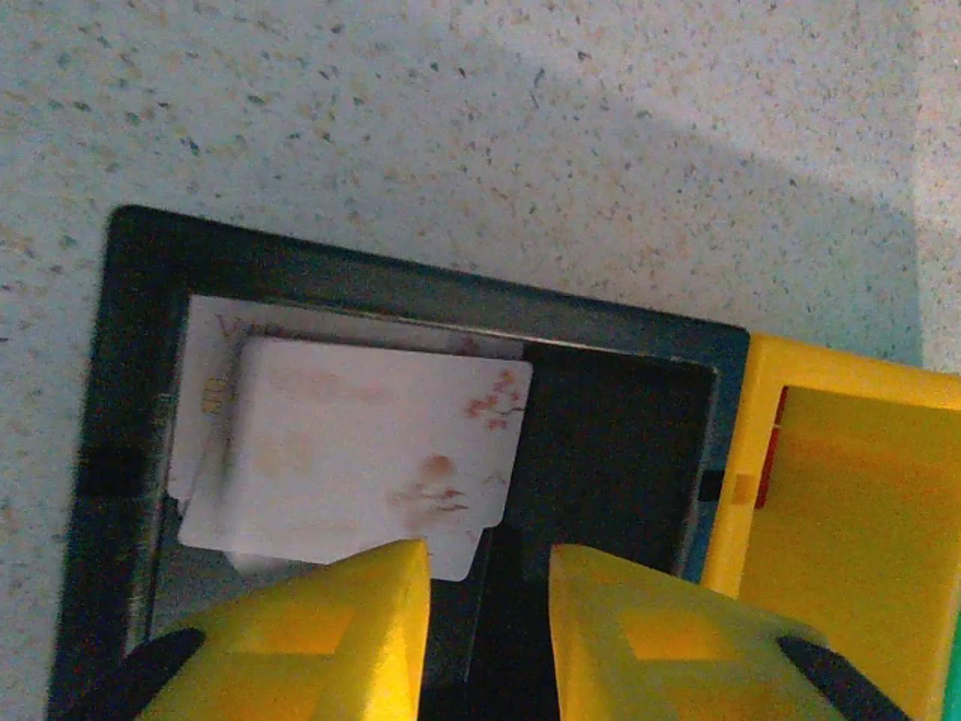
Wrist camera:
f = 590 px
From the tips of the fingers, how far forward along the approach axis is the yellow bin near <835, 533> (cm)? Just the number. 9.4
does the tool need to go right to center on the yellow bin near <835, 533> yes
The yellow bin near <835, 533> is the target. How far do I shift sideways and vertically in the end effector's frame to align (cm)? right by 12.6; down by 8.0
